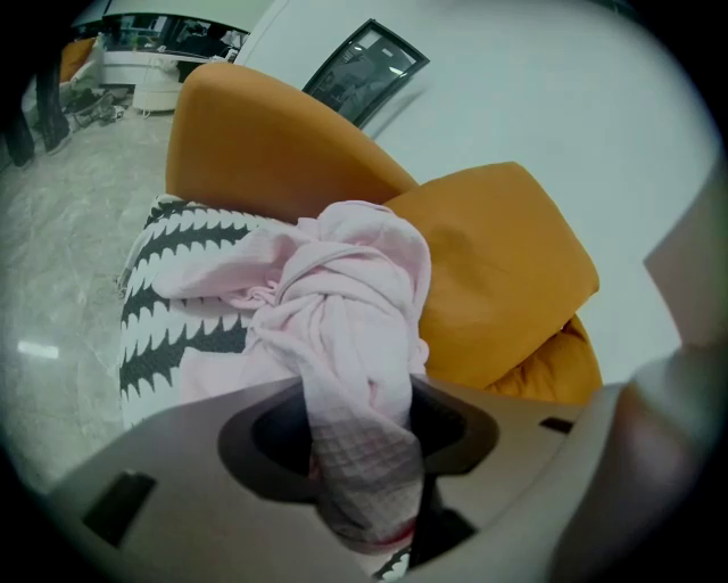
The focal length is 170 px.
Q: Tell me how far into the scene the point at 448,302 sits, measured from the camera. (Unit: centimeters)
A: 20.4cm.
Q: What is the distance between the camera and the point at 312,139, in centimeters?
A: 17.1cm.
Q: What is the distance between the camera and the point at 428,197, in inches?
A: 9.0in.
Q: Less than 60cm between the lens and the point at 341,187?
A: Yes.
